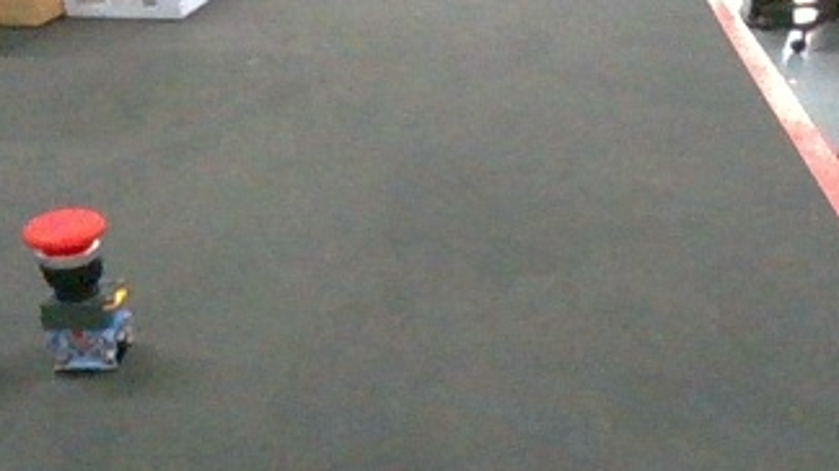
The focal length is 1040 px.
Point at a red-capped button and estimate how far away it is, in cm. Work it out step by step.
Position in the image: (63, 234)
Opposite edges: (25, 239), (104, 225)
Apparent span = sqrt((104 - 25)^2 + (239 - 225)^2) = 80 px
True span: about 3.6 cm
Depth = focal length * true span / apparent span = 1040 * 3.6 / 80 = 46.8 cm
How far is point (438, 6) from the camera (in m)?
1.23
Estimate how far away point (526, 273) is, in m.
0.65
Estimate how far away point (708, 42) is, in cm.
110.3
